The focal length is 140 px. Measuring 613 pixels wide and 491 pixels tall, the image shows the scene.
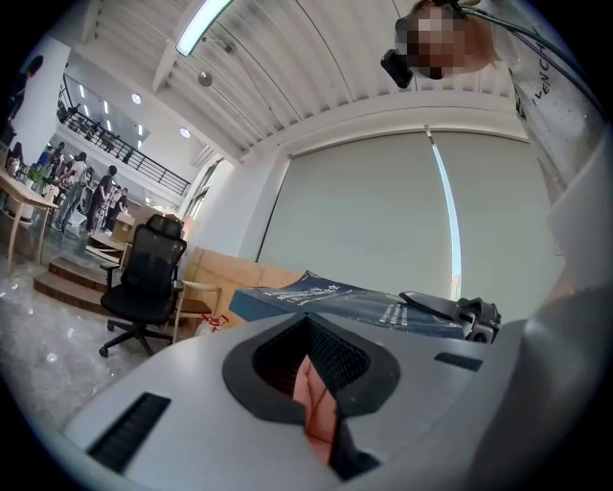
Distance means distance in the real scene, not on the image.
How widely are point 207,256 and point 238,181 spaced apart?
4.022 ft

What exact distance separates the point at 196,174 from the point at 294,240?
24.315 ft

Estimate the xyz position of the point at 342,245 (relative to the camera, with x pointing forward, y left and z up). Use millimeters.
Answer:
(1091, -294, -13)

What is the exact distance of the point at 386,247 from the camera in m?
0.911

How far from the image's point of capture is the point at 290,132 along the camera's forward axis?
166.3cm

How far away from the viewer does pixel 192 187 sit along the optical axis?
498.3 cm

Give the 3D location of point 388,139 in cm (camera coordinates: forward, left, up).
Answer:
(116.3, -86.0, 106.4)

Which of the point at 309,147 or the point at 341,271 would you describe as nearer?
the point at 341,271

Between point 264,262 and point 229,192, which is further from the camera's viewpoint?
point 229,192

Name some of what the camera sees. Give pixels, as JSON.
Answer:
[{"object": "book", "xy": [335, 300]}]

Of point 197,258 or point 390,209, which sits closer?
point 390,209

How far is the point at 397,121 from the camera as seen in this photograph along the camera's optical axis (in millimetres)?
1037

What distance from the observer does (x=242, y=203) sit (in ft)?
5.492

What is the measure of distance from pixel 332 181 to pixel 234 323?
61.55 inches

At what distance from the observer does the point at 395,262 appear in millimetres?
853

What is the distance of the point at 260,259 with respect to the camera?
1513mm

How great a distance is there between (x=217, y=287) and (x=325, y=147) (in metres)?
1.956

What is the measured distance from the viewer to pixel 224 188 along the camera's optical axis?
2.252 m
